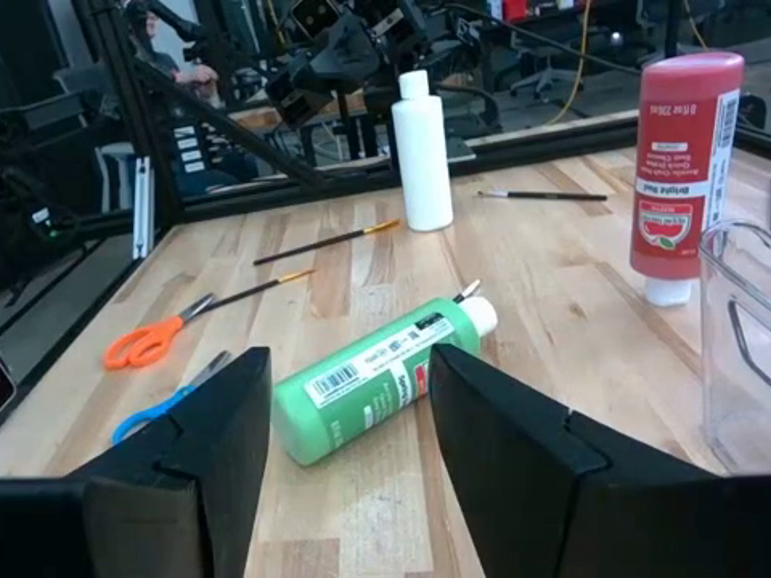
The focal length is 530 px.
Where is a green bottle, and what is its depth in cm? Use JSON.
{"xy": [357, 386], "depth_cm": 29.8}
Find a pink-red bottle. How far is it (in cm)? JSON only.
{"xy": [689, 82], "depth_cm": 29.1}
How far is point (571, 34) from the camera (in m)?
3.77
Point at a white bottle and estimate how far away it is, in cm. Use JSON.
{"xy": [418, 119], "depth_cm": 51.7}
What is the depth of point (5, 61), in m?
3.06
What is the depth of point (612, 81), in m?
4.32
